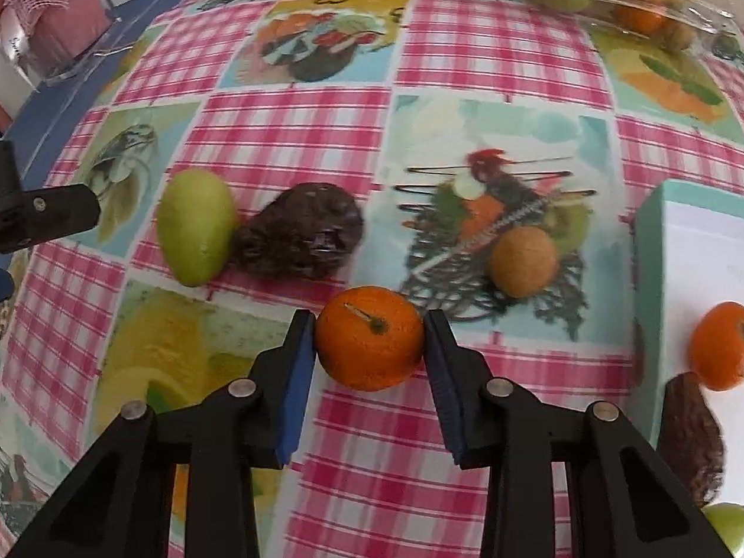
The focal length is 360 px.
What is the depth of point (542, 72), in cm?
17.6
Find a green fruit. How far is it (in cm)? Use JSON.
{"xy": [197, 219], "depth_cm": 13.6}
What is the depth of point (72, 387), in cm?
14.0
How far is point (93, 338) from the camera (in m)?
0.153
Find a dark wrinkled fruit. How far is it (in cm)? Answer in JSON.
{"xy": [306, 233], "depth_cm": 12.8}
